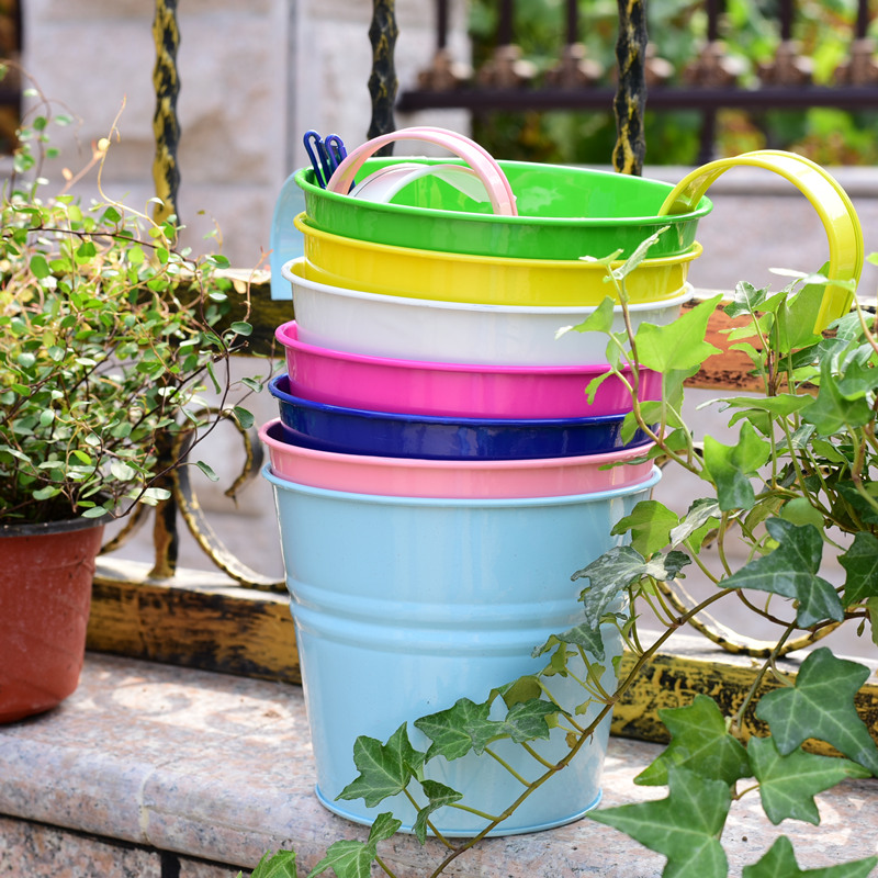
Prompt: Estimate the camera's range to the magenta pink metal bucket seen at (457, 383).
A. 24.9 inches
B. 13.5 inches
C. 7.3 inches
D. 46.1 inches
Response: A

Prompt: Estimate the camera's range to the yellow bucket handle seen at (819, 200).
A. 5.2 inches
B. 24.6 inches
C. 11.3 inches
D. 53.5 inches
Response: B

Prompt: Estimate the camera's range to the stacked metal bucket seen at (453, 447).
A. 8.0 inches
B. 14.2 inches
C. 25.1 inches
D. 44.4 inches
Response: C

